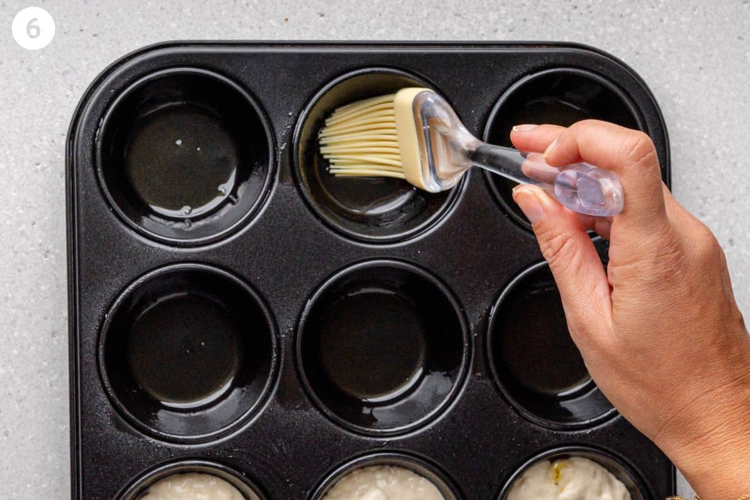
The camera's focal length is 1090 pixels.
Q1. Judging by the image, how wide do you think the silicone pastry brush at column 449, row 150 is (cm)?
A1. 3.4

Q2. Could you tell me how long the silicone pastry brush at column 449, row 150 is in the real world (cm)?
A2. 12.6

Q3. Before I pick it up, is the greased muffin cup at column 187, row 352 wider than 4 cm?
A3. Yep

Q4. How much jaw opening does the white brush bristle at column 363, row 139 require (cm)?
A4. 3.6

Q5. Which is the closer of the two, the white brush bristle at column 363, row 139 or the clear plastic brush handle at column 555, row 180?
A5. clear plastic brush handle

Q6. Give me the depth of the greased muffin cup at column 187, row 352. Answer in cm.
A6. 48.6

